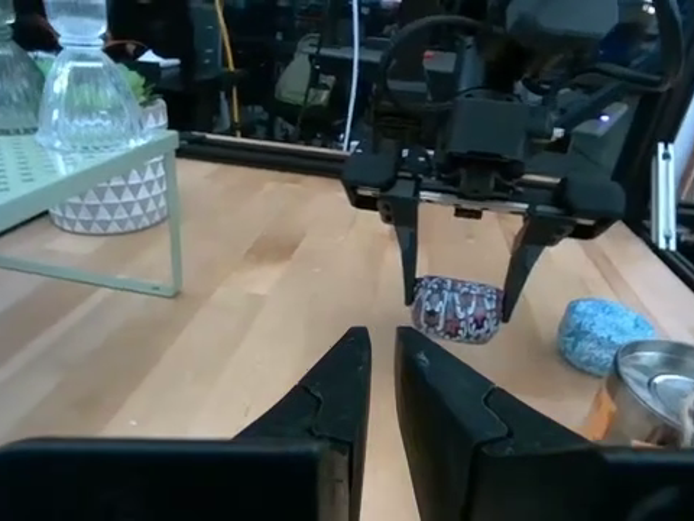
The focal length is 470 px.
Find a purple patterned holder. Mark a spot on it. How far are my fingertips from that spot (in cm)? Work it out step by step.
Where the fingertips would meet: pixel (378, 347), depth ≈ 11.0 cm
Purple patterned holder: pixel (457, 304), depth ≈ 31.4 cm
Ahead = object depth - fingertip depth = 31.4 - 11.0 = 20.4 cm
Right of the fingertips ≈ 7.2 cm
Down from the fingertips ≈ 0.7 cm
Straight-line distance = sqrt(ahead^2 + right^2 + down^2) = sqrt(20.4^2 + 7.2^2 + 0.7^2) = 21.6 cm
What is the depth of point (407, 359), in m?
0.089
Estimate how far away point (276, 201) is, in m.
0.635
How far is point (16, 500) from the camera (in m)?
0.036
